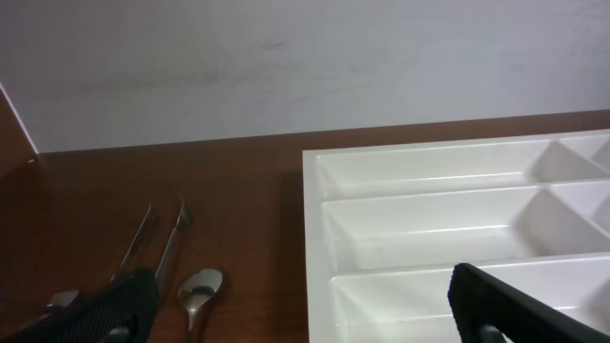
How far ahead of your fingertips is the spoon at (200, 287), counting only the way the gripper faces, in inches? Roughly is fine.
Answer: About 6 inches
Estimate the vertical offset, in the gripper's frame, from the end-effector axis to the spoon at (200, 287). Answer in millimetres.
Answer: Down by 164 millimetres
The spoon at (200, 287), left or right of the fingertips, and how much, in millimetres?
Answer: Left by 104 millimetres
